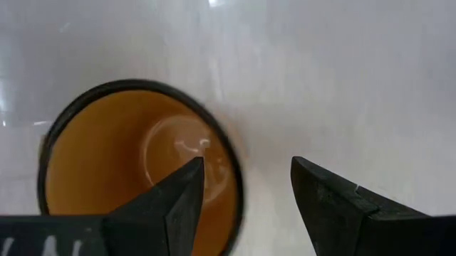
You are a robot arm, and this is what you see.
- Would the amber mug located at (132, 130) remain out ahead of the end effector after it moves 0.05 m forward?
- yes
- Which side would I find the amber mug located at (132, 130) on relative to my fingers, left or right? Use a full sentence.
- The side of the gripper that the amber mug located at (132, 130) is on is the left.
